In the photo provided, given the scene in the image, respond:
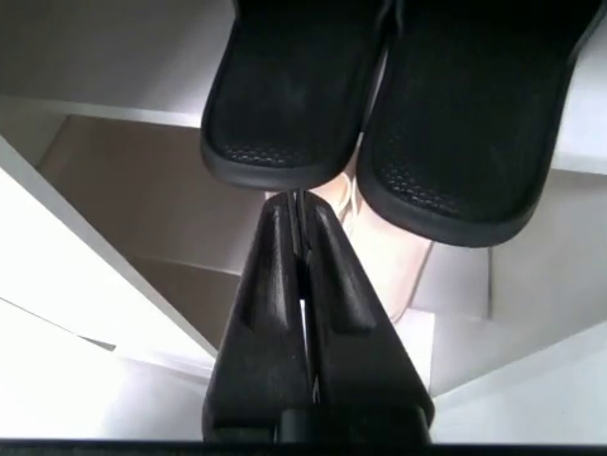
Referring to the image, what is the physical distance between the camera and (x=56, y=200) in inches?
10.29

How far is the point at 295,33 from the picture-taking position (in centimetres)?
23.9

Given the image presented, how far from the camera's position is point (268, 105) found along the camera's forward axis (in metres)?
0.222

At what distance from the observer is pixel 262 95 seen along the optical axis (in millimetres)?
226

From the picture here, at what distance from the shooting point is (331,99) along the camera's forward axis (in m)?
0.222

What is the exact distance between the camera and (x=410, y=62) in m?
0.226

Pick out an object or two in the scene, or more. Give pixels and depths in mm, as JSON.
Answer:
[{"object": "black slippers", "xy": [294, 89], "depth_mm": 225}]
